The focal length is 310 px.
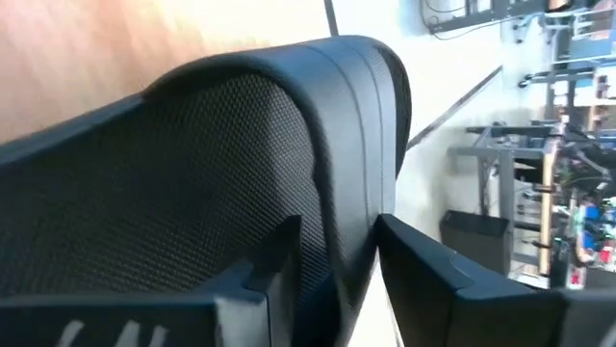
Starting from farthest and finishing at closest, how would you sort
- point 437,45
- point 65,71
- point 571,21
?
point 571,21
point 437,45
point 65,71

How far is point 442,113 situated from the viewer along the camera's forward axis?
2985mm

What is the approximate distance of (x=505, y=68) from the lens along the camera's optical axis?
13.757 feet

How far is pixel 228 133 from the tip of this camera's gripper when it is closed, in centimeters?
6.8

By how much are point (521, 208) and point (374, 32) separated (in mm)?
2475

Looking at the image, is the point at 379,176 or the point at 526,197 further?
the point at 526,197

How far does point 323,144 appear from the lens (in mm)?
78

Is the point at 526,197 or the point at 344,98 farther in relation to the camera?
the point at 526,197

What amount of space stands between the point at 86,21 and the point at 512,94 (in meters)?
5.360

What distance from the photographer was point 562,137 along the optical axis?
3.169 metres

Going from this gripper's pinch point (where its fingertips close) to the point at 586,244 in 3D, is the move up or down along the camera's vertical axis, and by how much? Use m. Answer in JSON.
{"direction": "down", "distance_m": 0.694}

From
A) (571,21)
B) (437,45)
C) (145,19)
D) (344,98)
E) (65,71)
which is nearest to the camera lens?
(344,98)

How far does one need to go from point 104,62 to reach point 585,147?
161.86 inches

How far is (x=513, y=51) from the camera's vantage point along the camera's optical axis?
14.500 feet

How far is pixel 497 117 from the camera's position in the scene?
4.098 m

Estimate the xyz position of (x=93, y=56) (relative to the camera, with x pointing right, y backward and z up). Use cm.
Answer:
(-14.9, -21.0, 8.1)

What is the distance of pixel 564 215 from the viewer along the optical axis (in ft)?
10.188

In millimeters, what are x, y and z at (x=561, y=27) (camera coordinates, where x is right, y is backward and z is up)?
(3350, -4155, 1986)

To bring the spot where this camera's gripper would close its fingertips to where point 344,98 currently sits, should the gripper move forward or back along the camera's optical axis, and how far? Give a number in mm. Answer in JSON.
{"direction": "back", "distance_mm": 21}

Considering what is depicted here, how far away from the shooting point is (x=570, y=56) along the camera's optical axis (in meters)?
4.116

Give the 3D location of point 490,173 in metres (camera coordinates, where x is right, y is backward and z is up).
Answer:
(1.957, -3.415, 0.023)

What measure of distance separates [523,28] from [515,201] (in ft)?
9.547

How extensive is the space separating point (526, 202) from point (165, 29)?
3783mm

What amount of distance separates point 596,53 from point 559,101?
655 mm

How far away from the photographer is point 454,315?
0.194ft

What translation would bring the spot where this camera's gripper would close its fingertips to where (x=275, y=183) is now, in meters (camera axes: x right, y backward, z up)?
(-0.028, -0.038, 0.014)

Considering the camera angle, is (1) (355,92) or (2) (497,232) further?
(2) (497,232)
